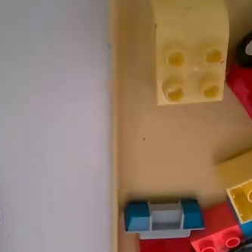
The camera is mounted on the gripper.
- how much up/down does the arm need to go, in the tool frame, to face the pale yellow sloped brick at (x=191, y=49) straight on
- 3.4 centimetres up
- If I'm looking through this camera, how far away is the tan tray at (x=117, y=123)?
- 16.0 centimetres
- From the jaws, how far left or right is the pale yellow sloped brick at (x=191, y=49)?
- 2.5 centimetres to the right
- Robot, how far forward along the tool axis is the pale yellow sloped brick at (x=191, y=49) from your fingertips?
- 5.3 centimetres
